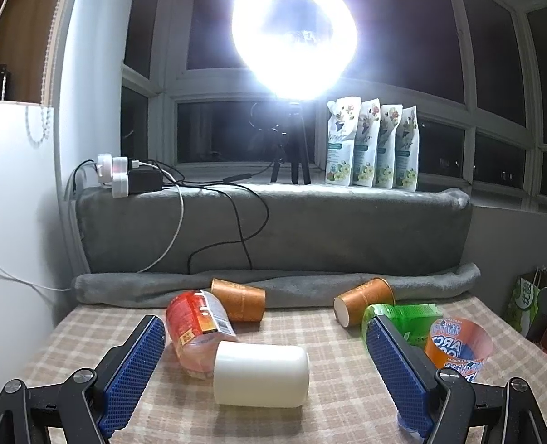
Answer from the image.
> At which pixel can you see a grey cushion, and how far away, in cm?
(271, 229), 49.8 centimeters
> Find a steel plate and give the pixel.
I don't see any steel plate in this image.
